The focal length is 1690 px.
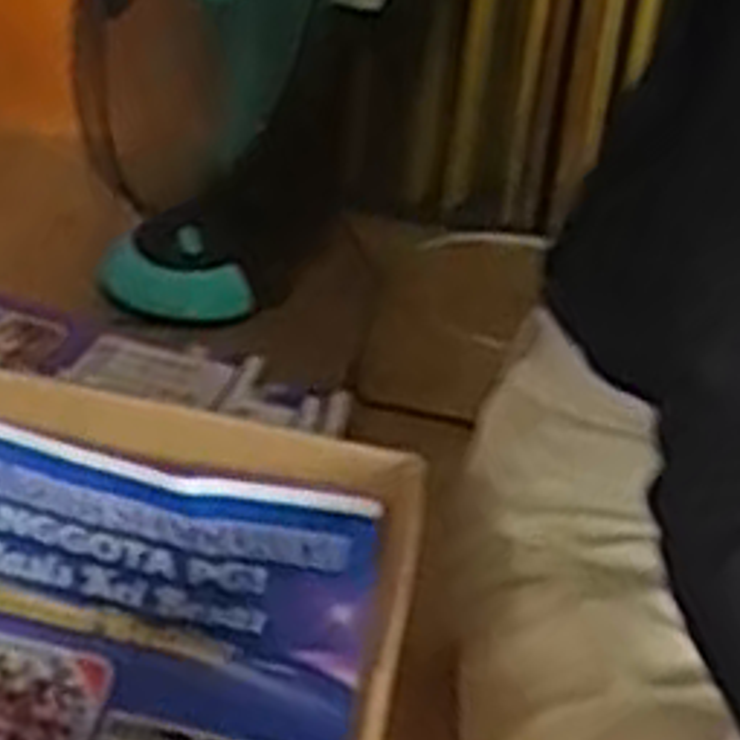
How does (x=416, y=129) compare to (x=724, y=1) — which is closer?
(x=724, y=1)

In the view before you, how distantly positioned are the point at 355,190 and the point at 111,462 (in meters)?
0.772

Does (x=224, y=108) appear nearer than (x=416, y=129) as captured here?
Yes

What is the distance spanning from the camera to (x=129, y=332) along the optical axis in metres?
1.204

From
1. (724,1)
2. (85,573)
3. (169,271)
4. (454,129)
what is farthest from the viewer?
(454,129)

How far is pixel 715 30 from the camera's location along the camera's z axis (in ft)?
2.147

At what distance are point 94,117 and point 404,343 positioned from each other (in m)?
0.336

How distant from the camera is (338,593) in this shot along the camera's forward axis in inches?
30.66

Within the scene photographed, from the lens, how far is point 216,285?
123.1cm

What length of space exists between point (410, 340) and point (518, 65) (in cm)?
35.4

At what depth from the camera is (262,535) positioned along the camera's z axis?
77.5 cm

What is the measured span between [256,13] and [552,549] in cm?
53.4

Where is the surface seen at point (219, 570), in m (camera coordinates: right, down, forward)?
(-0.069, 0.092, 0.779)

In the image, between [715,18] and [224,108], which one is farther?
[224,108]

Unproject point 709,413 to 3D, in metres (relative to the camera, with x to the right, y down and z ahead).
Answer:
(0.121, 0.015, 0.620)

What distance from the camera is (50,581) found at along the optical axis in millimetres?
805

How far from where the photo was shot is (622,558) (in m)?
0.776

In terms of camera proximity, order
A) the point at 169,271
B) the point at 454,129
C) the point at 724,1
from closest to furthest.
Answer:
the point at 724,1
the point at 169,271
the point at 454,129

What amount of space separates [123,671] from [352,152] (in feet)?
2.594

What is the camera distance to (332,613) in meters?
0.780

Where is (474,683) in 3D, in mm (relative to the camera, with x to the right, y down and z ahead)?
(49, 148, 819)

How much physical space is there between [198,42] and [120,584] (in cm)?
59.2

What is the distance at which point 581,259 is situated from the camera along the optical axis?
0.789 m
